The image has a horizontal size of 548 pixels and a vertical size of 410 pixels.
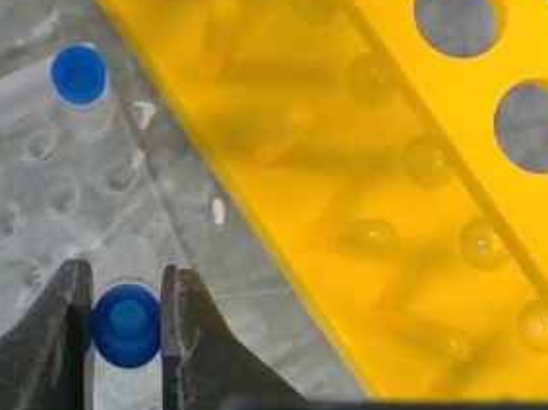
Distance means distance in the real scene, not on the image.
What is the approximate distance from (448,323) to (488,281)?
19 millimetres

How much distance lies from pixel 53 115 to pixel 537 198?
0.501 feet

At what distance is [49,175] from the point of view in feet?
0.883

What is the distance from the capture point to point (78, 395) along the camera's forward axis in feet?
0.372

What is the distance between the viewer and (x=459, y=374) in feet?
0.896

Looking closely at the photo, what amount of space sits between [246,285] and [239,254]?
0.010 metres

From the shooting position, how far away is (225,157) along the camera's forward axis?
0.266 meters

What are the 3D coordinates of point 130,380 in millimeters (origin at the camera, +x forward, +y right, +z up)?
(269, -47, -57)

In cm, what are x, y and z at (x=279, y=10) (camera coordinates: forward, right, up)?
(27.1, 0.1, 6.3)

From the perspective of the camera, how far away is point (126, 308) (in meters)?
0.133

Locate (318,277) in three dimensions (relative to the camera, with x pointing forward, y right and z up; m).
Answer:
(0.269, 0.013, -0.023)

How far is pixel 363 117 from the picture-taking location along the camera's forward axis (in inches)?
10.78

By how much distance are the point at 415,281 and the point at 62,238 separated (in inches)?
4.47

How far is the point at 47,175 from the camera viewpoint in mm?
269

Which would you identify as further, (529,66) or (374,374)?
(374,374)

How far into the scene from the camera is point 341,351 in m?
0.277

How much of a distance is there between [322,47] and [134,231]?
8.5 centimetres

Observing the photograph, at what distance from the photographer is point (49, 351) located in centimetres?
10.1

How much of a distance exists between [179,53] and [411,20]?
92 mm
